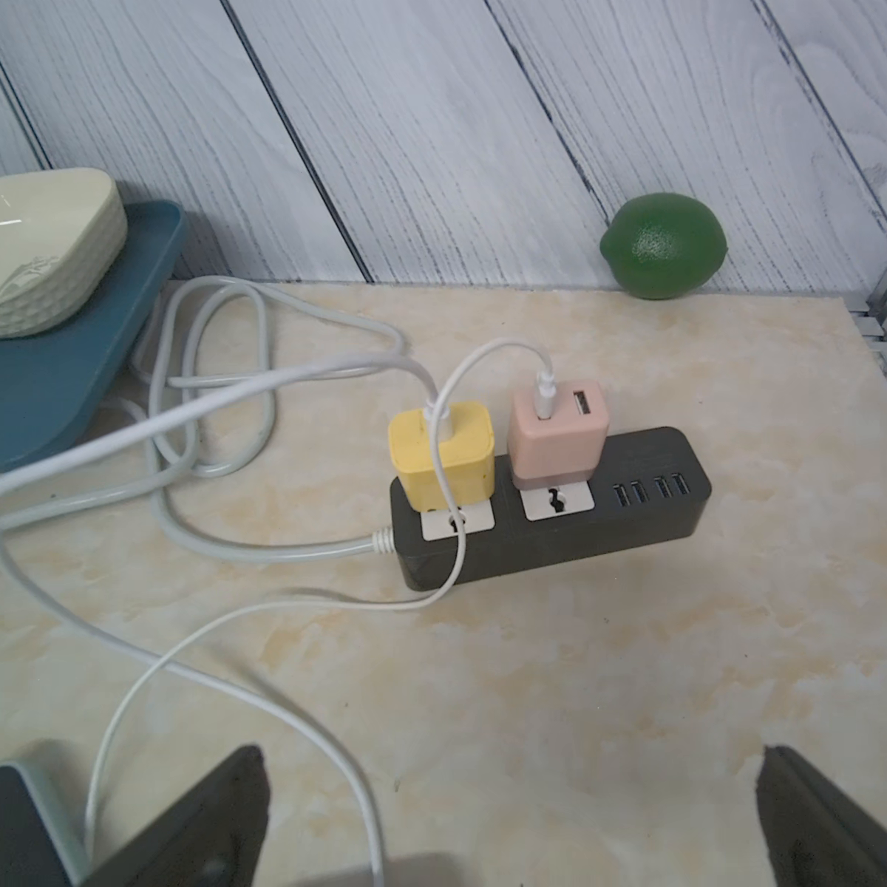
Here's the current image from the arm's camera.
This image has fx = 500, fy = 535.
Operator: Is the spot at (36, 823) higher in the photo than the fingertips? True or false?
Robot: False.
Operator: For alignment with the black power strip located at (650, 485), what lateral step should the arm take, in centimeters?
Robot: In the left-right direction, the black power strip located at (650, 485) is displaced from the claw by 6.3 cm to the right.
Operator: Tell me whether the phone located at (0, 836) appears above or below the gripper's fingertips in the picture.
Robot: The phone located at (0, 836) appears below the gripper's fingertips in the picture.
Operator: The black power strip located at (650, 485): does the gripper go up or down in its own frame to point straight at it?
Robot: In gripper coordinates, the vertical direction toward the black power strip located at (650, 485) is down.
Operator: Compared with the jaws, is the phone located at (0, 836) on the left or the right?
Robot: In the photo, the phone located at (0, 836) is found to the left of the gripper.
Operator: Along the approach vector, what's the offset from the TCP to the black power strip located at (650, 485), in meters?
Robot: Along the tool axis, the black power strip located at (650, 485) sits beyond the tool tip by 0.150 m.
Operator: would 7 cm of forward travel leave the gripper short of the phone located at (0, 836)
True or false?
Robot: false
